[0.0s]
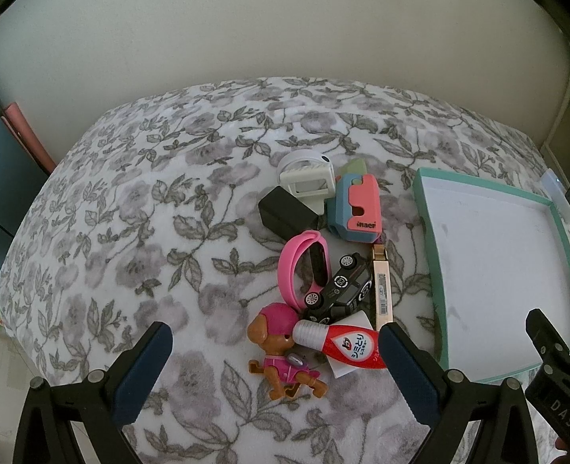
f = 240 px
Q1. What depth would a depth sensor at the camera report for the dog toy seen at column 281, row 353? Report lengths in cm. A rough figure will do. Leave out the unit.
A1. 17

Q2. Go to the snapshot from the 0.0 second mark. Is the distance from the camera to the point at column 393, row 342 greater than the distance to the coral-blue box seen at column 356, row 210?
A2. No

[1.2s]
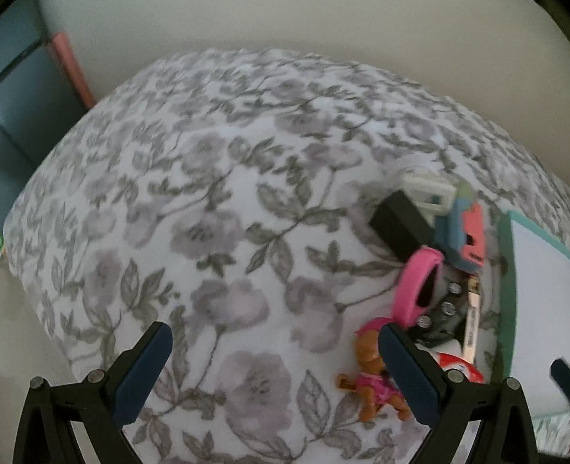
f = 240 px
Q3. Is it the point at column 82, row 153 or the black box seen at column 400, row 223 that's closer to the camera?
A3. black box seen at column 400, row 223

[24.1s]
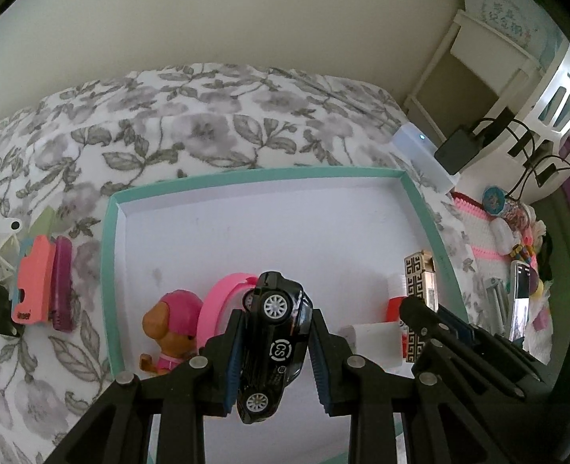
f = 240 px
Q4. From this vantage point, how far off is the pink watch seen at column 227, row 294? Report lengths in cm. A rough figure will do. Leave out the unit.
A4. 13

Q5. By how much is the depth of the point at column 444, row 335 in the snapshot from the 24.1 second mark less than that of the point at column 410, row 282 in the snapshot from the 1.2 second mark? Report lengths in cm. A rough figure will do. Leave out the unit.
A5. 5

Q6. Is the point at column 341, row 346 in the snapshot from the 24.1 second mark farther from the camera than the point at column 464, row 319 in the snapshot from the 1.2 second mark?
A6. No

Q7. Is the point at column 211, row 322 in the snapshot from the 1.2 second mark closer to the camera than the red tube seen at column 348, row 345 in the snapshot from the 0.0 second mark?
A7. No

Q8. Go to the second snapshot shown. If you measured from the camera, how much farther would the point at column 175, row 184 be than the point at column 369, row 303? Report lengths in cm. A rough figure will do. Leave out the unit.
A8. 7

